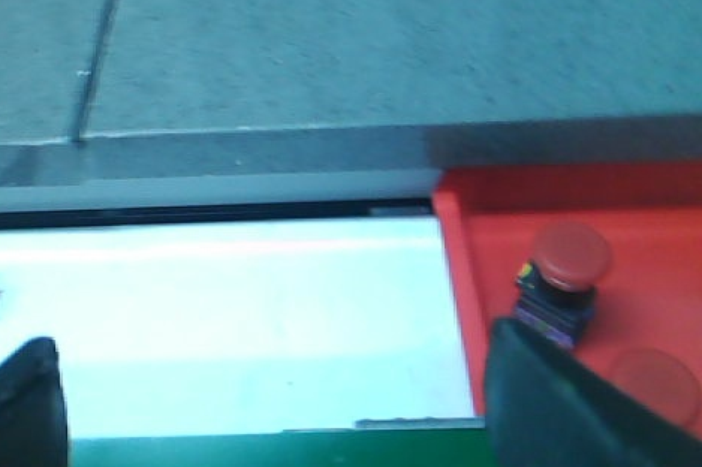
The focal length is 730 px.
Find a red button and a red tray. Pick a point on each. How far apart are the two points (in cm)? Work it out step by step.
Red button: pixel (572, 253), depth: about 36.5 cm
Red tray: pixel (675, 219), depth: about 46.4 cm
Offset across the image: about 10.5 cm
Depth offset = 46.4 - 36.5 = 9.9 cm
Total distance = sqrt(offset across the image^2 + depth offset^2) = sqrt(10.5^2 + 9.9^2) = 14.4 cm
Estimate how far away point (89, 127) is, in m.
0.43
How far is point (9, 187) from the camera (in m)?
0.48
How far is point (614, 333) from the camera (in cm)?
41.7
